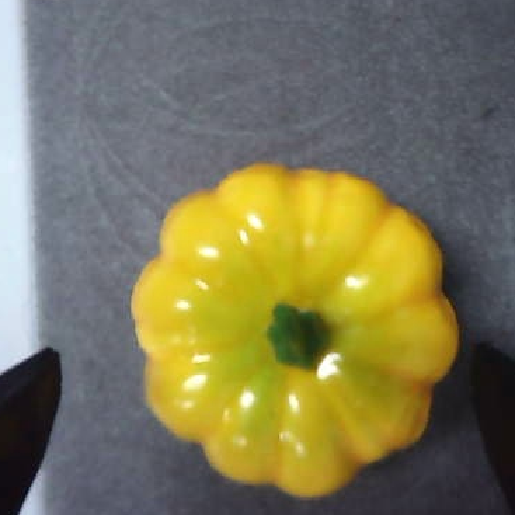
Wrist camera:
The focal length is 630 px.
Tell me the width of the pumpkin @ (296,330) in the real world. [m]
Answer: 0.07 meters.
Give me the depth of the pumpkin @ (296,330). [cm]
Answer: 14 centimeters.
